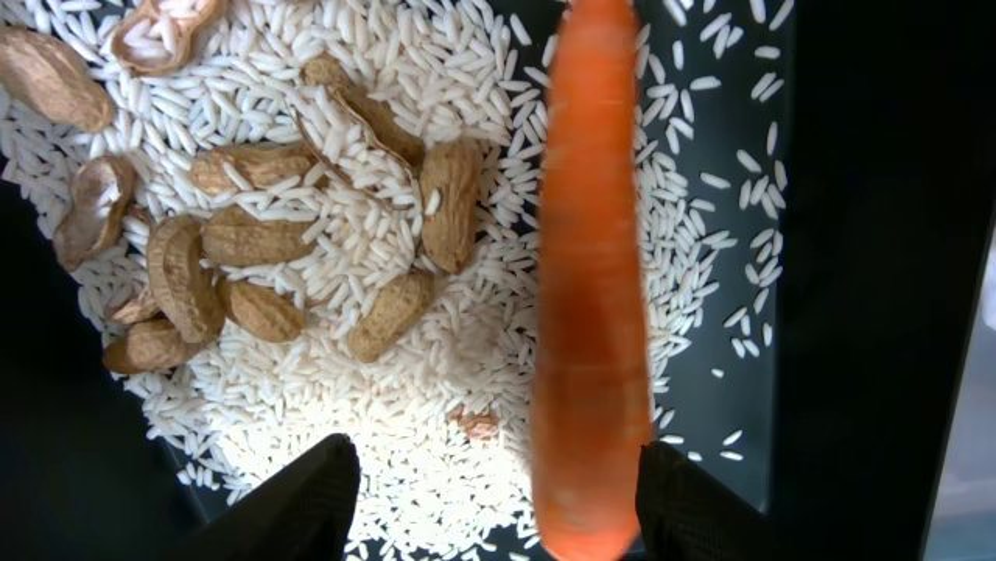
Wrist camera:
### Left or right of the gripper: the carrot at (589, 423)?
right

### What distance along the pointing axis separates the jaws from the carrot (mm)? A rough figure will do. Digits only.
14

